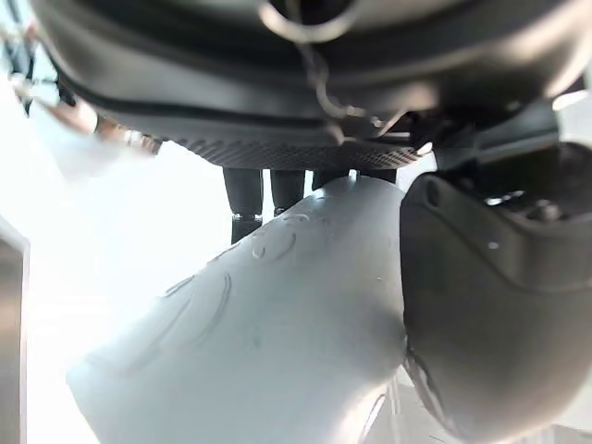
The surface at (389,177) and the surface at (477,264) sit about 68 mm from each other.
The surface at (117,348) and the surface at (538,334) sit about 88 mm from each other.
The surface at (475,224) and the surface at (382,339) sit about 35 mm from each other.
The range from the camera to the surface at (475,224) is 47 mm.
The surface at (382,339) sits 67 mm from the camera.
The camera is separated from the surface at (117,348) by 67 mm.
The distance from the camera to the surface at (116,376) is 63 mm.
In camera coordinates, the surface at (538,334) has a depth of 46 mm.
